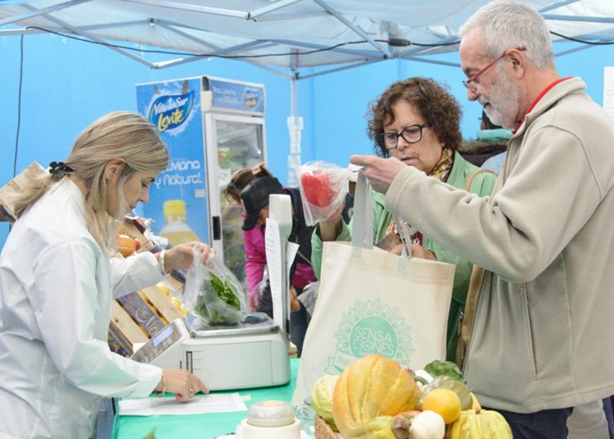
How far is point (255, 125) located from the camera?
6372 millimetres

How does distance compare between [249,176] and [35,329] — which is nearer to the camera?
[35,329]

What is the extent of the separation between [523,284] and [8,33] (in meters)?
4.30

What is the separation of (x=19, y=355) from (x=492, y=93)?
127 cm

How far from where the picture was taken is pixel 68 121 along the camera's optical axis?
729cm

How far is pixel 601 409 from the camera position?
332 centimetres

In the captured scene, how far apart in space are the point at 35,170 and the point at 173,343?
133 centimetres

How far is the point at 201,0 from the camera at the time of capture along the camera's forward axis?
465 cm

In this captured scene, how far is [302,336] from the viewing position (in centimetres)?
437

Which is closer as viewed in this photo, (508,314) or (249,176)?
(508,314)

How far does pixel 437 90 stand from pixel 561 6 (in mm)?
3563

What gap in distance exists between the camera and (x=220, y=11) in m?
4.49

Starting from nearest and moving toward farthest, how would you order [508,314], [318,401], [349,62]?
[318,401]
[508,314]
[349,62]

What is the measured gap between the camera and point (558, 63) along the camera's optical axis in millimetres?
8700

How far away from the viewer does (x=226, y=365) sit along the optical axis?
87.4 inches

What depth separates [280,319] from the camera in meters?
2.32

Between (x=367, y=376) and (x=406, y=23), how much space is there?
454cm

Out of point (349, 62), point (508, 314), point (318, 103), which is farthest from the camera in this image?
point (318, 103)

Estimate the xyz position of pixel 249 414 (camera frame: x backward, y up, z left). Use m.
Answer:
(-1.34, -0.35, 0.10)

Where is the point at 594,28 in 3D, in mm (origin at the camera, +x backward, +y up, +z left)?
(-5921, 1511, -2277)

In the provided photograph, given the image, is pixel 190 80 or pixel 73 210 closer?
pixel 73 210

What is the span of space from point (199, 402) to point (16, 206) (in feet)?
2.39

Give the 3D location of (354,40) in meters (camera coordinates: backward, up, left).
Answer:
(-6.28, 1.50, -0.40)
